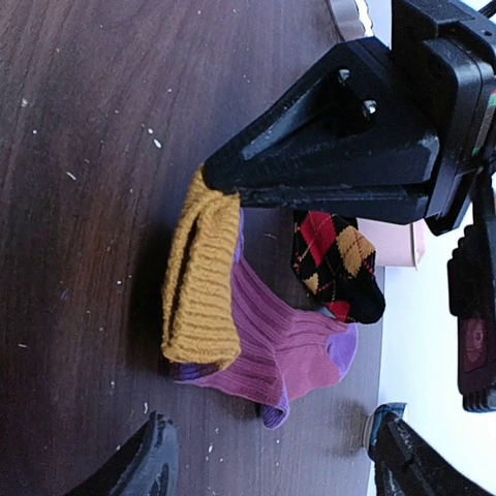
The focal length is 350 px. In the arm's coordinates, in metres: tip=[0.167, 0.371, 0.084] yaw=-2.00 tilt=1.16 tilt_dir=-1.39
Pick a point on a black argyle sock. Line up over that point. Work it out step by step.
Black argyle sock: pixel (337, 258)
Going straight down, the gripper lands at: (115, 391)
Error right in the image ≈ 0.175 m
Error up in the image ≈ 0.069 m
Image right, in the arm's axes = (cos(yaw), sin(yaw)) = (cos(-2.00), sin(-2.00)) = (-0.416, -0.909)
Image up, in the arm's axes = (-sin(yaw), cos(yaw)) = (0.909, -0.416)
Move = error right × image right + error up × image up = 0.175 × (-0.416, -0.909) + 0.069 × (0.909, -0.416) = (-0.010, -0.188) m
Goal = tip + move = (0.167, 0.371) + (-0.010, -0.188) = (0.157, 0.183) m
Distance to move = √((-0.010)² + (-0.188)²) = 0.188 m
Lined up before the move (within 0.02 m)? 0.188 ≥ 0.02, so no
